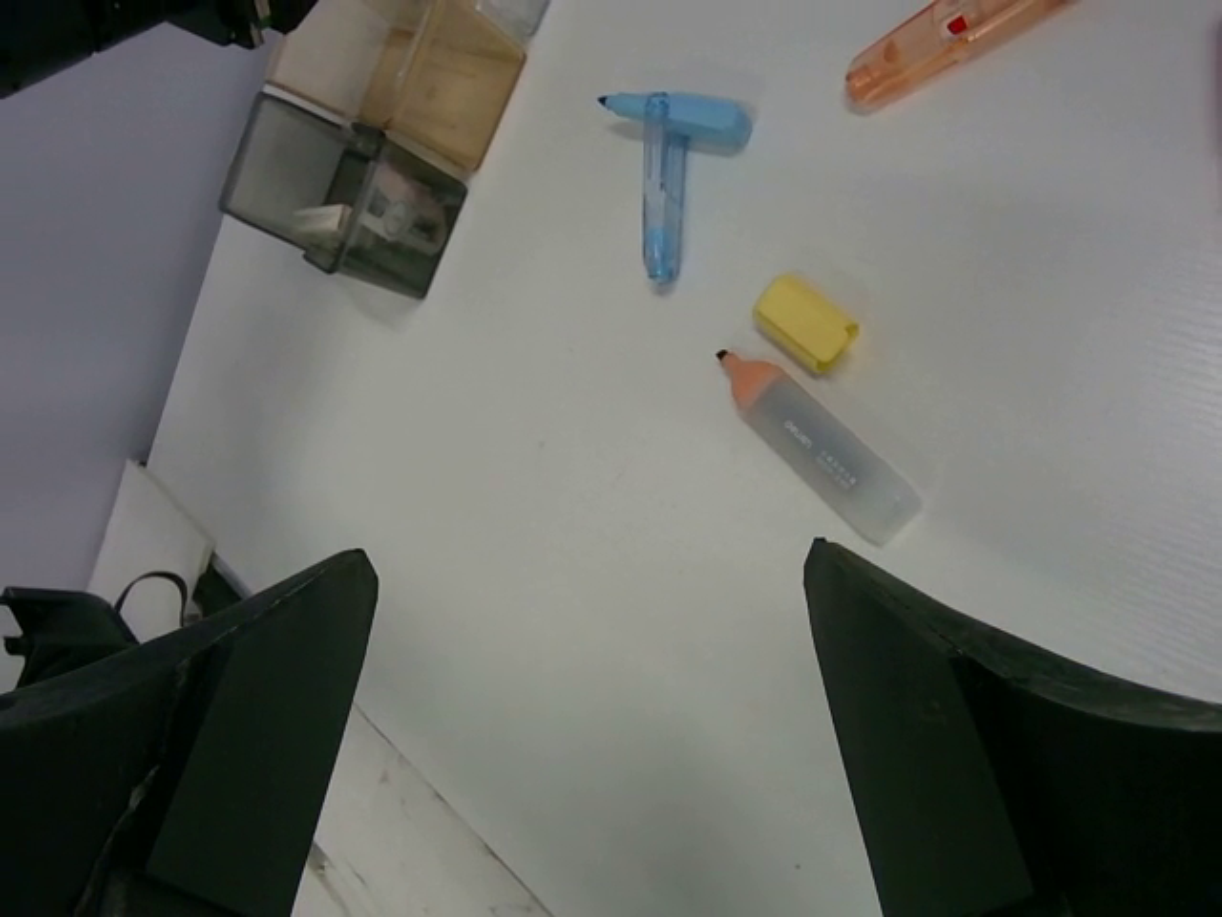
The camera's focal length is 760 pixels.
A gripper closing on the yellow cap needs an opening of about 24 millimeters.
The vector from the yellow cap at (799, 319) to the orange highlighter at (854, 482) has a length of 65 millimeters.
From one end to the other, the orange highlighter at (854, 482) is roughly 100 millimeters.
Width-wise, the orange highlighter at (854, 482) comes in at 25 millimeters.
